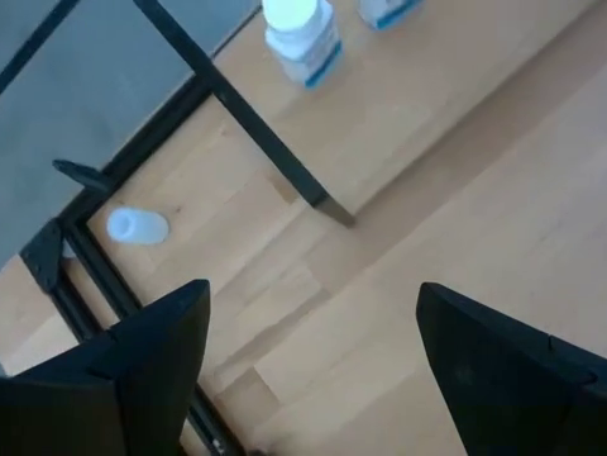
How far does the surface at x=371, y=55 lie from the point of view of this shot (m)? Close to 0.35 m.
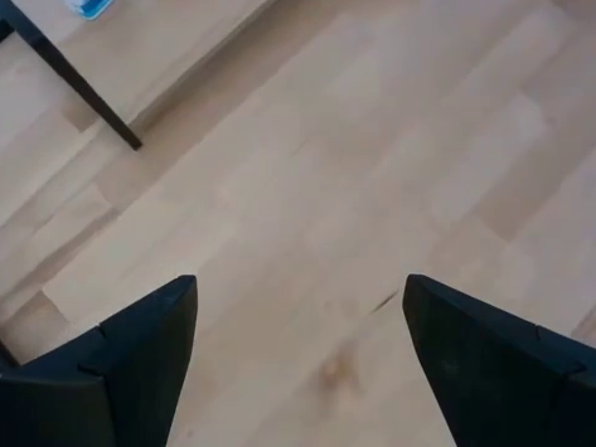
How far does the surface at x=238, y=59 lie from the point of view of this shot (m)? Close to 0.43 m.
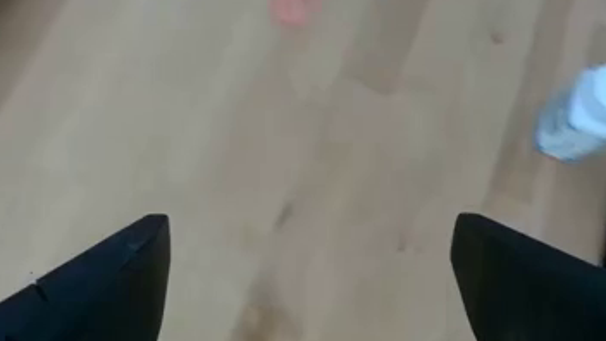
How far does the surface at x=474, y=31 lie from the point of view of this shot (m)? Close to 0.49 m.
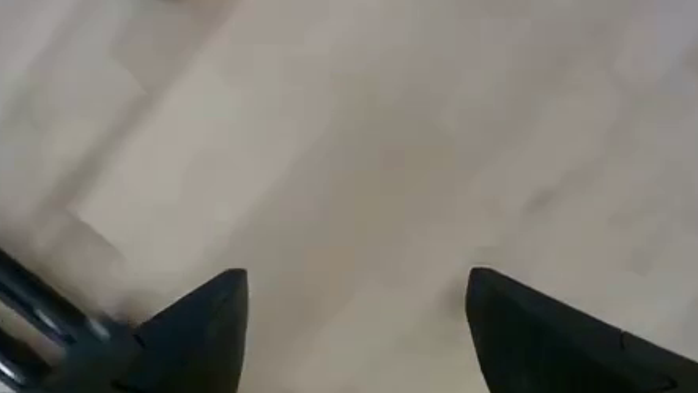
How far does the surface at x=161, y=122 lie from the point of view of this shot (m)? Close to 0.34 m.
